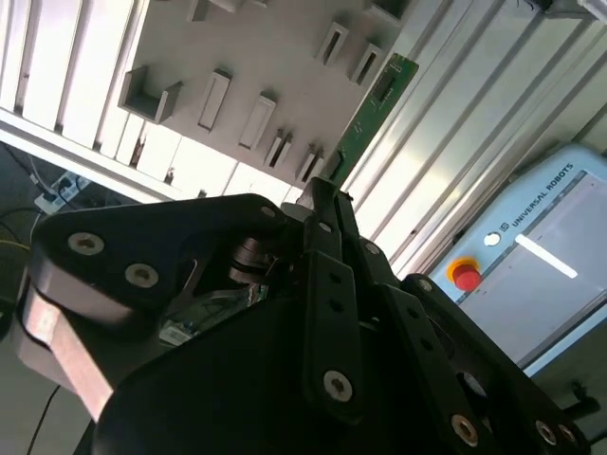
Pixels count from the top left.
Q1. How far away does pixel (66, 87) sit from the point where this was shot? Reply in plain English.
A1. The camera is separated from pixel (66, 87) by 36.4 cm.

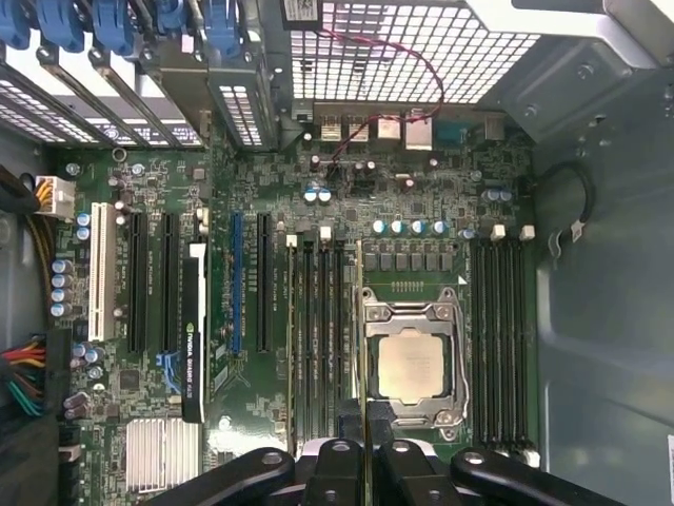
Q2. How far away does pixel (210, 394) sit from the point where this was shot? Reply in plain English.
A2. The camera is separated from pixel (210, 394) by 20.4 cm.

